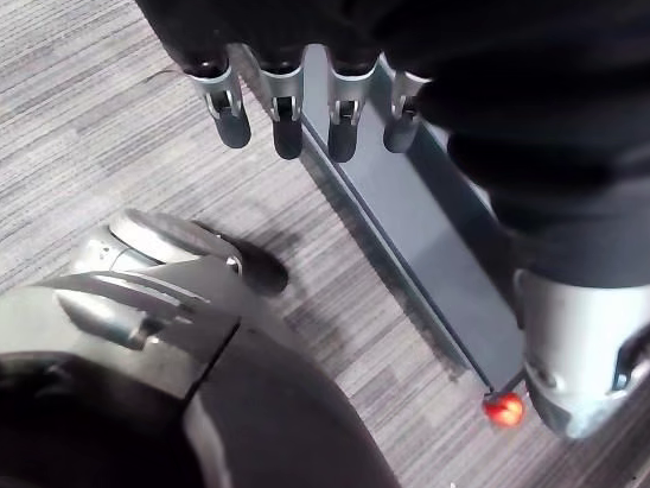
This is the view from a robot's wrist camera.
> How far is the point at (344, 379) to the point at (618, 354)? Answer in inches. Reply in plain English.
They're about 21.5 in apart.
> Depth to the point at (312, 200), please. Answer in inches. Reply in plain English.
Around 23.7 in.
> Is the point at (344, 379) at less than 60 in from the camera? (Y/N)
Y
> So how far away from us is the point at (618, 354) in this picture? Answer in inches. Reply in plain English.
It's 3.3 in away.
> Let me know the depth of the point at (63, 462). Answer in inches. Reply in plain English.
Roughly 3.8 in from the viewpoint.
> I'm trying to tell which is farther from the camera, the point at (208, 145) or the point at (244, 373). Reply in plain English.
The point at (208, 145) is further away.
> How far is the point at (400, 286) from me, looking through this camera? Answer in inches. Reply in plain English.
Approximately 24.4 in.
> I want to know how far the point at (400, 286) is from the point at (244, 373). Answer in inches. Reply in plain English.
About 20.0 in, straight-line.
